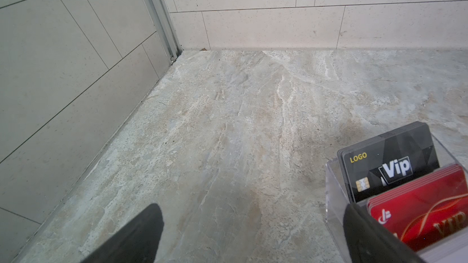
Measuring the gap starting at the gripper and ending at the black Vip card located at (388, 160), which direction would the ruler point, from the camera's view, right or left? Right
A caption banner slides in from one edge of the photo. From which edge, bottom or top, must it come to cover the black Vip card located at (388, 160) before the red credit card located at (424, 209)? Top
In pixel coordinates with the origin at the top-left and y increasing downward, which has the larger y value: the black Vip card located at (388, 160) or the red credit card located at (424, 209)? The red credit card
